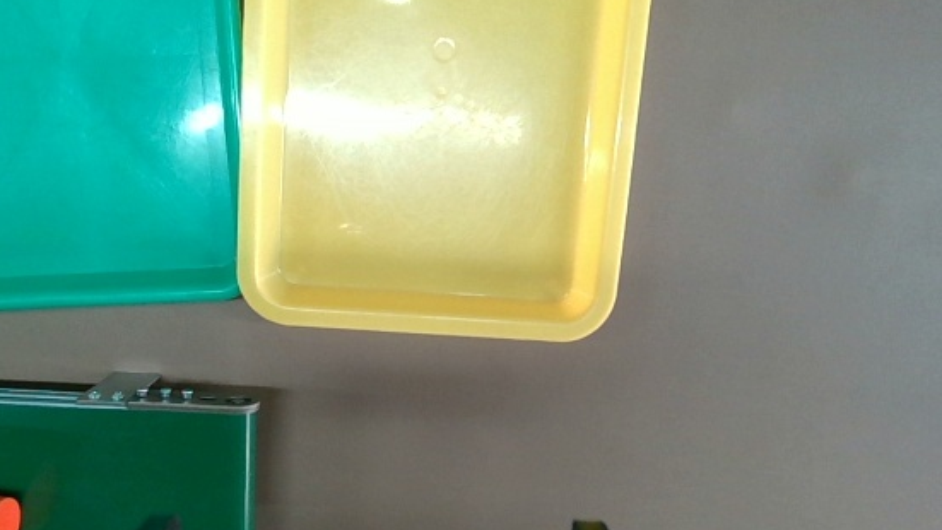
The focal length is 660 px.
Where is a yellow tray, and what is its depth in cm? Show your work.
Location: (447, 31)
Opposite edges: (241, 98), (637, 112)
Apparent size = √((637 - 241)² + (112 - 98)²) = 396 px
Actual size ≈ 26.6 cm
Depth = focal length × actual size / apparent size = 660 × 26.6 / 396 = 44.3 cm
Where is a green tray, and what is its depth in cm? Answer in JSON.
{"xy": [58, 17], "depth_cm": 44.6}
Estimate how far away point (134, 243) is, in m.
0.47
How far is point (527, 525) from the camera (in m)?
0.53
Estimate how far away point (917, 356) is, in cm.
51.6
